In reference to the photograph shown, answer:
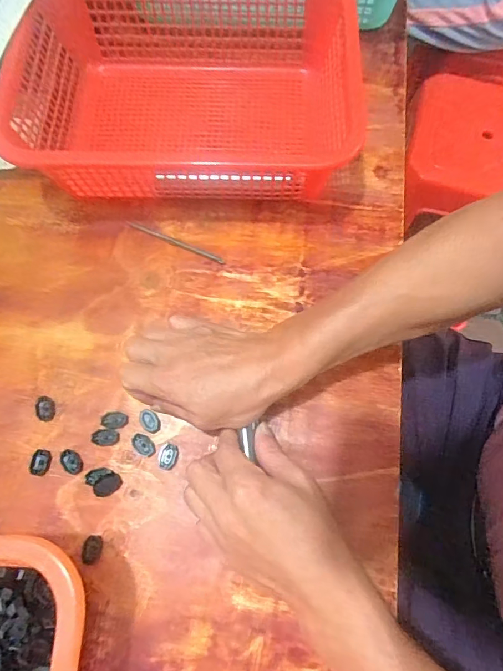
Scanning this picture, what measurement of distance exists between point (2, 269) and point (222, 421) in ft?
0.942

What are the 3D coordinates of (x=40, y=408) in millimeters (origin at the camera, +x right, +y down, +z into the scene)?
(-190, 67, 393)

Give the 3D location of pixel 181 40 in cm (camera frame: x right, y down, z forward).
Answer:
(-8.1, -34.7, 51.5)

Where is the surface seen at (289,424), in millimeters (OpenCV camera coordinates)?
(36, 82, 385)

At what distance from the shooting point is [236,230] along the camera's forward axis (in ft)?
1.511

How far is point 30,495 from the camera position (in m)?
0.372

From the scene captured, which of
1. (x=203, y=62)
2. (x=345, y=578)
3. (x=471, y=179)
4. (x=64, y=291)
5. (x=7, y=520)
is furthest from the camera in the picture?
(x=471, y=179)

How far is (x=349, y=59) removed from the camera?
0.416m

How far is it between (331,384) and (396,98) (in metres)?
0.371

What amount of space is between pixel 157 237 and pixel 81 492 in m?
0.259

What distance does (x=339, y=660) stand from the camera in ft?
0.859

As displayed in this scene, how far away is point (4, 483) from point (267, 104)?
48.9cm

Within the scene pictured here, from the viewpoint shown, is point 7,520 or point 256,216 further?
point 256,216

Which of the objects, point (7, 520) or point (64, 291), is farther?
point (64, 291)

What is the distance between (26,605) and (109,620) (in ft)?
0.210

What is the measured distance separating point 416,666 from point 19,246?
1.636 feet

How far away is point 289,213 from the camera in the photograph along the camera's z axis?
464 mm

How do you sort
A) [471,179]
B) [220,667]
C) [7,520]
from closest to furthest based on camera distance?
[220,667]
[7,520]
[471,179]

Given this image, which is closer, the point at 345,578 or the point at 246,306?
the point at 345,578

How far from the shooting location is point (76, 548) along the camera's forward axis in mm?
356

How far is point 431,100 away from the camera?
814mm

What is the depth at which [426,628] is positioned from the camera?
0.422m

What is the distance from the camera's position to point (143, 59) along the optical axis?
52.7 cm
